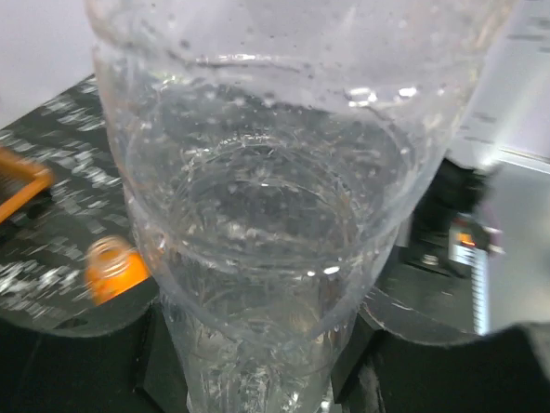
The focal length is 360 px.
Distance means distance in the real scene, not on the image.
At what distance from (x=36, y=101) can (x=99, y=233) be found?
403 mm

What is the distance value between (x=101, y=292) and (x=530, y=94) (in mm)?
502

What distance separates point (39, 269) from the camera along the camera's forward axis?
0.473m

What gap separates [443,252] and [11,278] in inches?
24.04

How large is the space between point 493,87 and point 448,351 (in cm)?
44.8

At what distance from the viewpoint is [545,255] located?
580mm

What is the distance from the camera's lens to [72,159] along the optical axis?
0.631 m

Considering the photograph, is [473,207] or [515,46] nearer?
[515,46]

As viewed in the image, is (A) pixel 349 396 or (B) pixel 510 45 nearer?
(A) pixel 349 396

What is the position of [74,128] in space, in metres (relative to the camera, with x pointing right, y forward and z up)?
(-0.389, 0.694, 0.151)

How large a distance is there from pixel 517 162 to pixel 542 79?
1.452ft

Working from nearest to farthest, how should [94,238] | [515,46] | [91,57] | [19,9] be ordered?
[515,46], [94,238], [19,9], [91,57]

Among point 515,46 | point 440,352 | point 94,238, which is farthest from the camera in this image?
point 94,238

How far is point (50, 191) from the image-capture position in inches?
22.61

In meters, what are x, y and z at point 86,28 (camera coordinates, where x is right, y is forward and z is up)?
(-0.417, 0.793, 0.394)

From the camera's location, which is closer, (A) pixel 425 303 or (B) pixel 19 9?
(A) pixel 425 303

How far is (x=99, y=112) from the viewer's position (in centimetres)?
74.1

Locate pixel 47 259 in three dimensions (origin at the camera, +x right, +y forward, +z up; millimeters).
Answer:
(-311, 484, -73)

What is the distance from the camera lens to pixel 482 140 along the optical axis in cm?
43.9

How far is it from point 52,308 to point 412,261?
49.4cm

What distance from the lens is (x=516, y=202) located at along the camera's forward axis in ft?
2.189

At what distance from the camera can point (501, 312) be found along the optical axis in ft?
1.632

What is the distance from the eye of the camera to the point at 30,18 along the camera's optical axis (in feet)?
2.169
